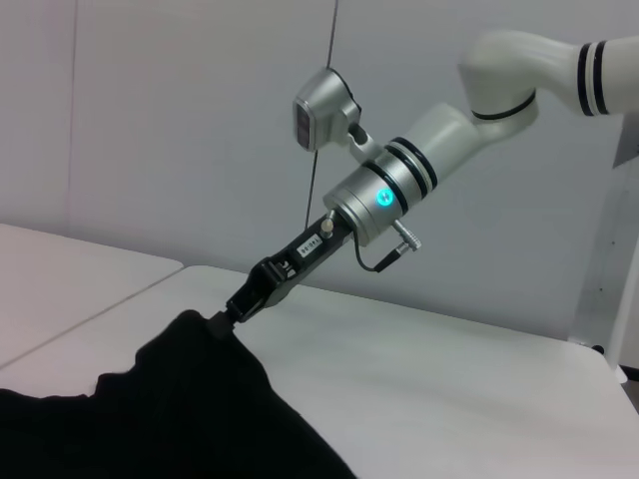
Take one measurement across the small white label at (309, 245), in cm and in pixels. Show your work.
True size: about 2.2 cm
Edge pixels: (299, 254), (319, 237)
Apparent size = sqrt((319 - 299)^2 + (254 - 237)^2) = 26 px
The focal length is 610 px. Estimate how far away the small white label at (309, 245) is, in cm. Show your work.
Distance from the camera = focal length * true size / apparent size = 610 * 2.2 / 26 = 51.6 cm
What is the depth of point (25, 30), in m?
0.889
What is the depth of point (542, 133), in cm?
79.5
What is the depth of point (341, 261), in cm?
88.8
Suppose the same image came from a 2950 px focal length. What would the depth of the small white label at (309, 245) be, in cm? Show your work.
Distance from the camera = focal length * true size / apparent size = 2950 * 2.2 / 26 = 249.6 cm
